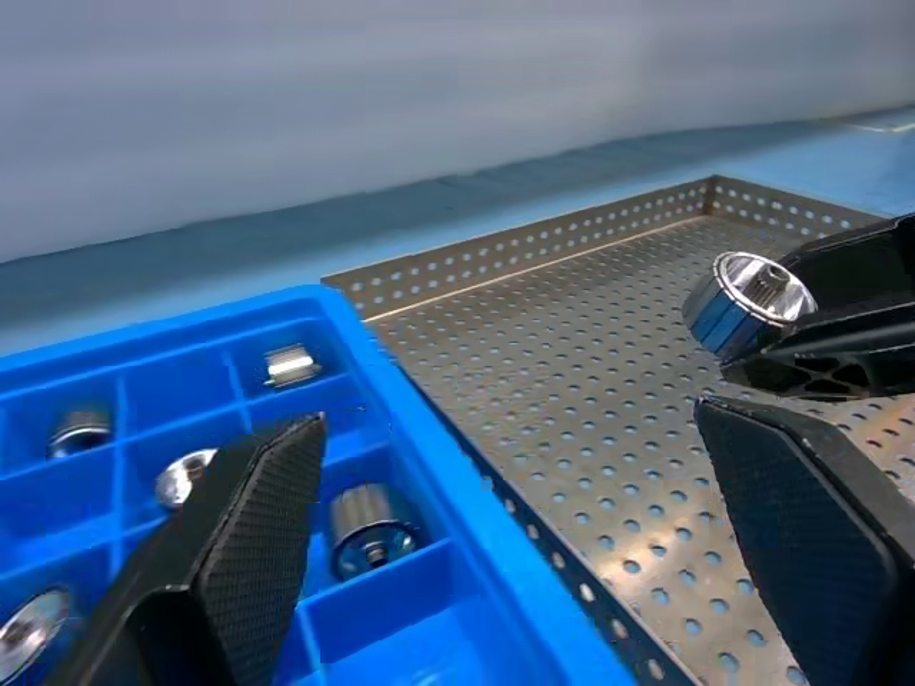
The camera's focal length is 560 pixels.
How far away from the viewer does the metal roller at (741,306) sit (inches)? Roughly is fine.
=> 6 inches
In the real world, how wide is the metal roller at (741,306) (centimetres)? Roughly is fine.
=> 3 centimetres
